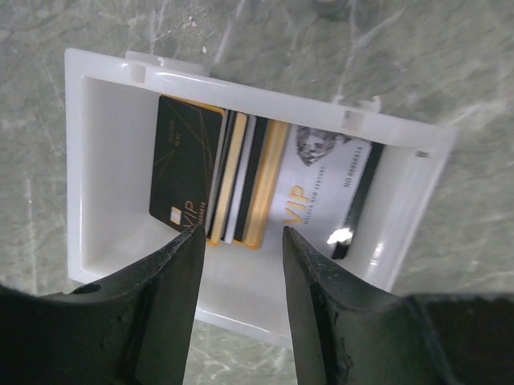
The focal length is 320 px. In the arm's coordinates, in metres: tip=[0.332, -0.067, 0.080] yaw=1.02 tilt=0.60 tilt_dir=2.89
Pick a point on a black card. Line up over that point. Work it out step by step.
Black card: pixel (184, 168)
Where the gripper would land: (276, 200)
Offset right in the picture ≈ -0.059 m
Offset up in the picture ≈ 0.019 m
Picture right, in the arm's axes = (cos(yaw), sin(yaw)) = (cos(1.02), sin(1.02)) = (0.523, 0.852)
Picture up, in the arm's axes = (-sin(yaw), cos(yaw)) = (-0.852, 0.523)
Move = offset right * picture right + offset up * picture up = -0.059 * (0.523, 0.852) + 0.019 * (-0.852, 0.523) = (-0.047, -0.040) m
Goal = tip + move = (0.332, -0.067) + (-0.047, -0.040) = (0.285, -0.107) m
Length of the move = sqrt((-0.047)^2 + (-0.040)^2) = 0.062 m
Lined up already (within 0.02 m)? 0.062 >= 0.02, so no
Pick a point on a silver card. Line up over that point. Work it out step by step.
Silver card: pixel (321, 192)
Where the gripper would land: (276, 200)
Offset right in the picture ≈ 0.028 m
Offset up in the picture ≈ 0.006 m
Picture right, in the arm's axes = (cos(yaw), sin(yaw)) = (cos(1.02), sin(1.02)) = (0.523, 0.852)
Picture up, in the arm's axes = (-sin(yaw), cos(yaw)) = (-0.852, 0.523)
Move = offset right * picture right + offset up * picture up = 0.028 * (0.523, 0.852) + 0.006 * (-0.852, 0.523) = (0.010, 0.027) m
Goal = tip + move = (0.332, -0.067) + (0.010, 0.027) = (0.342, -0.040) m
Length of the move = sqrt(0.010^2 + 0.027^2) = 0.029 m
Lined up already (within 0.02 m)? 0.029 >= 0.02, so no
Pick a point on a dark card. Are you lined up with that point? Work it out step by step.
Dark card: pixel (361, 200)
Where the gripper would land: (276, 200)
Offset right in the picture ≈ 0.052 m
Offset up in the picture ≈ 0.001 m
Picture right, in the arm's axes = (cos(yaw), sin(yaw)) = (cos(1.02), sin(1.02)) = (0.523, 0.852)
Picture up, in the arm's axes = (-sin(yaw), cos(yaw)) = (-0.852, 0.523)
Move = offset right * picture right + offset up * picture up = 0.052 * (0.523, 0.852) + 0.001 * (-0.852, 0.523) = (0.026, 0.045) m
Goal = tip + move = (0.332, -0.067) + (0.026, 0.045) = (0.358, -0.022) m
Length of the move = sqrt(0.026^2 + 0.045^2) = 0.052 m
Lined up (within 0.02 m)? 0.052 >= 0.02, so no
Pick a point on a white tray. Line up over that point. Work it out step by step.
White tray: pixel (96, 160)
Where the gripper would land: (276, 200)
Offset right in the picture ≈ -0.081 m
Offset up in the picture ≈ 0.033 m
Picture right, in the arm's axes = (cos(yaw), sin(yaw)) = (cos(1.02), sin(1.02)) = (0.523, 0.852)
Picture up, in the arm's axes = (-sin(yaw), cos(yaw)) = (-0.852, 0.523)
Move = offset right * picture right + offset up * picture up = -0.081 * (0.523, 0.852) + 0.033 * (-0.852, 0.523) = (-0.070, -0.052) m
Goal = tip + move = (0.332, -0.067) + (-0.070, -0.052) = (0.262, -0.119) m
Length of the move = sqrt((-0.070)^2 + (-0.052)^2) = 0.087 m
Lined up already (within 0.02 m)? 0.087 >= 0.02, so no
